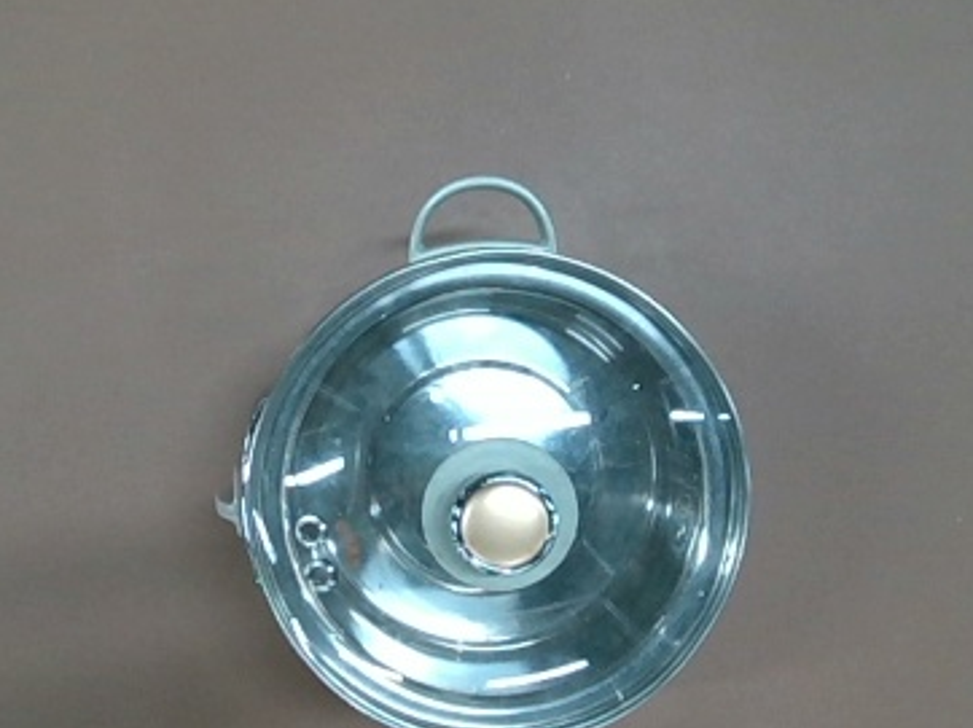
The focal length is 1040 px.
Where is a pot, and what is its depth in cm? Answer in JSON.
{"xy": [487, 506], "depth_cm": 44.3}
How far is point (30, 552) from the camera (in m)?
0.632
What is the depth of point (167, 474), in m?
0.628
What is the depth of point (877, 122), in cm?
61.0
